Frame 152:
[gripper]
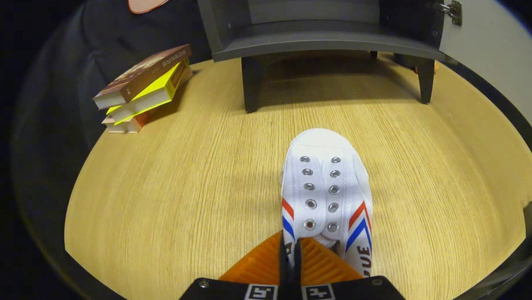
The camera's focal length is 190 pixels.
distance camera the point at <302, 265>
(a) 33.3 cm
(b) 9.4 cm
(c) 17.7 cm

b

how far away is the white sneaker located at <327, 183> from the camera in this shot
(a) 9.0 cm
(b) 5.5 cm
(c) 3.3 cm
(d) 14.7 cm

d

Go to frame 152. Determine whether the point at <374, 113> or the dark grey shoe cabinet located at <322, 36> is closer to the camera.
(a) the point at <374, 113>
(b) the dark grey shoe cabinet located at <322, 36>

b

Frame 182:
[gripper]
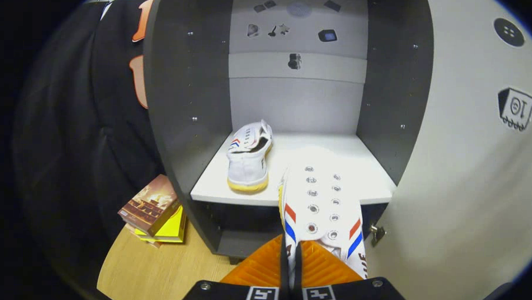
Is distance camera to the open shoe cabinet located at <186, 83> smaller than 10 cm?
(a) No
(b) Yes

a

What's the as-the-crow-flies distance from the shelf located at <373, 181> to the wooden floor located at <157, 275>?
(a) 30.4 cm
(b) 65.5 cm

b

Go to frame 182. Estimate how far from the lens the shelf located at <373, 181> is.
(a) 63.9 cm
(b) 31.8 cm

b

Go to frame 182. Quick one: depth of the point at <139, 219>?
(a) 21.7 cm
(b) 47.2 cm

b

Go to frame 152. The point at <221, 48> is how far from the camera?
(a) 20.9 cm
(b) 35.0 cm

a

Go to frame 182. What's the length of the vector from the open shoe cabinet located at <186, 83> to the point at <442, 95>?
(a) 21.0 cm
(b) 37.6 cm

b

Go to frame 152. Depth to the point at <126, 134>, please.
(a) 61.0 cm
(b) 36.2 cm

b

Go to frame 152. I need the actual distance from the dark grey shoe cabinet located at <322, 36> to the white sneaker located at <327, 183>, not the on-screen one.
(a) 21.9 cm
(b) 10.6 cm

a

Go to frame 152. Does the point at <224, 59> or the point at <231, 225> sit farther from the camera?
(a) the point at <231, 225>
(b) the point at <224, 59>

b

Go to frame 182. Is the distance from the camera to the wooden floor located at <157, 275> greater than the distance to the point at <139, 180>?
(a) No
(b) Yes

a

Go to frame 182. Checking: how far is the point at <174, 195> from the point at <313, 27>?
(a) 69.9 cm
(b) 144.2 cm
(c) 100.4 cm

a

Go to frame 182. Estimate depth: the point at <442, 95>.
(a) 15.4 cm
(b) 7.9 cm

a

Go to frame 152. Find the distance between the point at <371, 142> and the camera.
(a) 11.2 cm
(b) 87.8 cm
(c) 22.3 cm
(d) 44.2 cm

c

